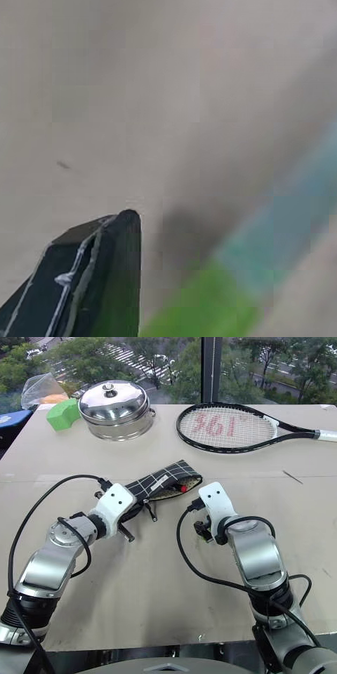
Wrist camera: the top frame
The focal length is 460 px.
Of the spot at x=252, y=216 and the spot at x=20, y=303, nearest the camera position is the spot at x=20, y=303.
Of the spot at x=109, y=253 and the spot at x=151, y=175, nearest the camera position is the spot at x=109, y=253.
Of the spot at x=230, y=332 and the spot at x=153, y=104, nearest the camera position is the spot at x=230, y=332.
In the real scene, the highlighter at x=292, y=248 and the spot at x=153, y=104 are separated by 53 millimeters, point to point.
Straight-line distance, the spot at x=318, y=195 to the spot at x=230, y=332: 41 millimeters.
